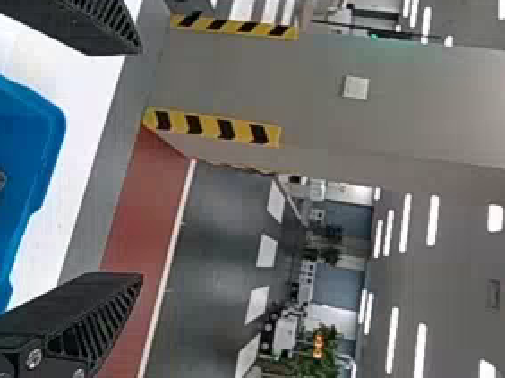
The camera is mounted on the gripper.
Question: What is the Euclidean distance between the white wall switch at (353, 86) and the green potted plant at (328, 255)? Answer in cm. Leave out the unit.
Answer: 1087.1

